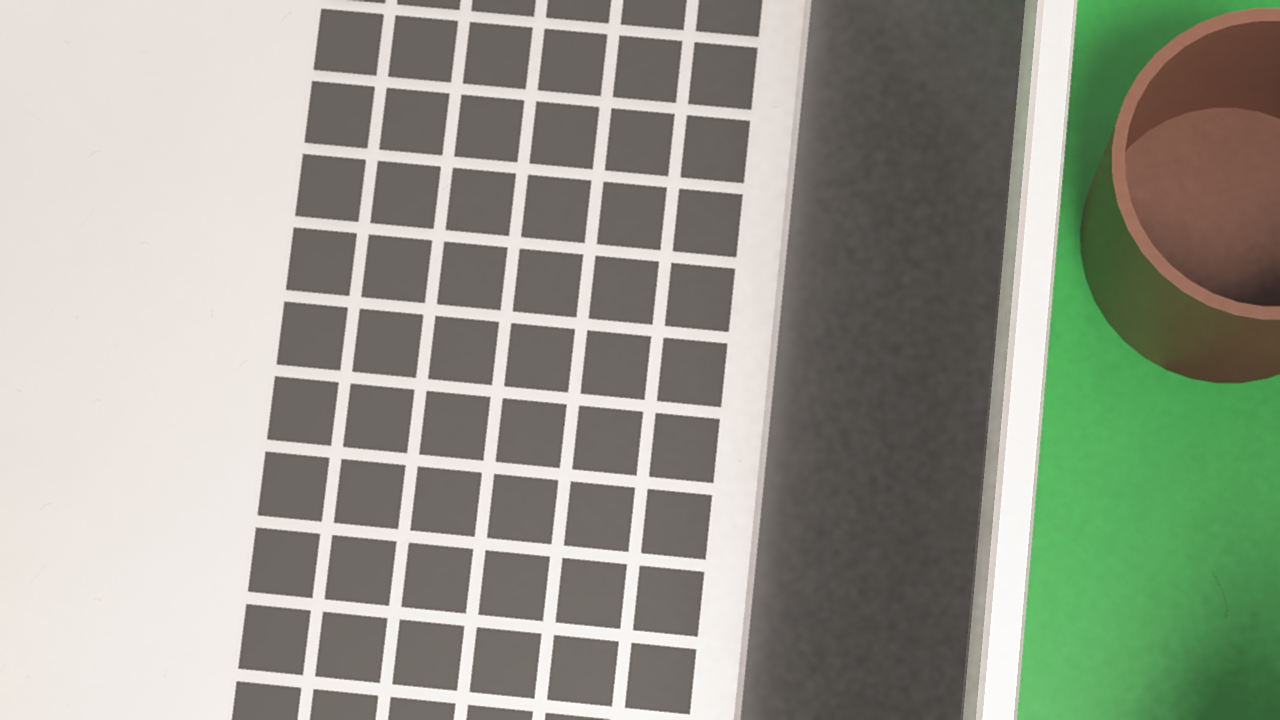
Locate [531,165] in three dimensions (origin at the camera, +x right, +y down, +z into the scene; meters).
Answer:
(-0.027, -0.049, 0.840)

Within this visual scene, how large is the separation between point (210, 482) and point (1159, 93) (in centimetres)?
25.0

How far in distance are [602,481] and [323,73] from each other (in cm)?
12.6

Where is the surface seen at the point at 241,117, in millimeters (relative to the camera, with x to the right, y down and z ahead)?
(-100, -61, 846)

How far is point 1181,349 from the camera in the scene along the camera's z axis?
2.652 ft

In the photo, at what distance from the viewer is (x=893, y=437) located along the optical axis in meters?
0.707

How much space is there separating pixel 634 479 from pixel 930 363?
153 mm

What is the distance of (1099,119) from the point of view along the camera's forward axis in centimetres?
84.9

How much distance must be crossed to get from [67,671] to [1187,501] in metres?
0.279

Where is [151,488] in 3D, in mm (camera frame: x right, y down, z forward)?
(-121, 32, 829)

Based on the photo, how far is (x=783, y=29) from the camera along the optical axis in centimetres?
84.4

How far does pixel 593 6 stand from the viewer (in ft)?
2.776

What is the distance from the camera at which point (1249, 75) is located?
814 mm

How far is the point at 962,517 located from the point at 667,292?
0.644ft

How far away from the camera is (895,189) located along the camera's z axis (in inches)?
28.86

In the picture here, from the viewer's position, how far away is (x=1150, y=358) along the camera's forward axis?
834 mm

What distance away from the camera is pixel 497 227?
837mm

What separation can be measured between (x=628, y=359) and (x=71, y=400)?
0.139m
